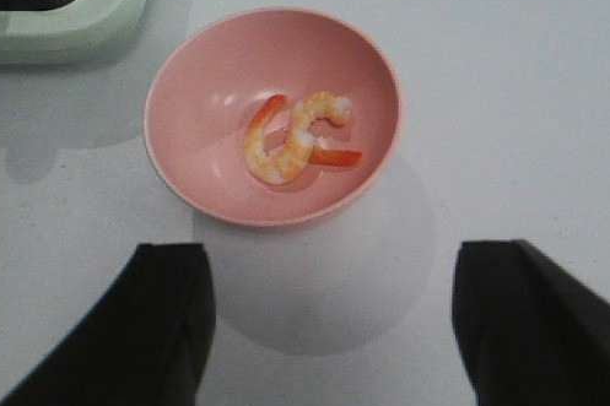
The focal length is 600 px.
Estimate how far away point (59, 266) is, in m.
0.34
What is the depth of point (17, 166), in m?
0.37
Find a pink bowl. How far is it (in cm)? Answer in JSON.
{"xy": [253, 55], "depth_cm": 36.0}
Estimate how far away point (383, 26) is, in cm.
41.8
